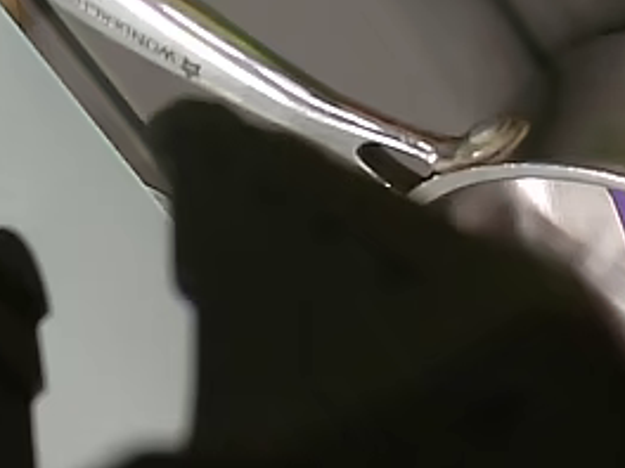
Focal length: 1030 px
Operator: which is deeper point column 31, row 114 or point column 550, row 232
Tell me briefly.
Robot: Point column 31, row 114, by depth.
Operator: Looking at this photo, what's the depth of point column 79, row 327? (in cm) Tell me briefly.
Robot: 54.5cm, roughly.
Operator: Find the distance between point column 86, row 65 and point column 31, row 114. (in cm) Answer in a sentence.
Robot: That's roughly 4.0cm.
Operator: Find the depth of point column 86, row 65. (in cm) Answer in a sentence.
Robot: It's roughly 53.7cm from the lens.
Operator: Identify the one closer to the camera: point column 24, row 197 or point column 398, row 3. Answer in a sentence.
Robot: That's point column 398, row 3.
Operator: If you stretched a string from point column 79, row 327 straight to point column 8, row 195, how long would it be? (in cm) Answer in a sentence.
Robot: I get 8.2cm.
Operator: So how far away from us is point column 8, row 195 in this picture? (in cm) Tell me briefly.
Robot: Somewhere near 52.6cm.
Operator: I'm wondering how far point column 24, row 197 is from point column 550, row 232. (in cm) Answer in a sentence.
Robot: It's about 27.9cm.
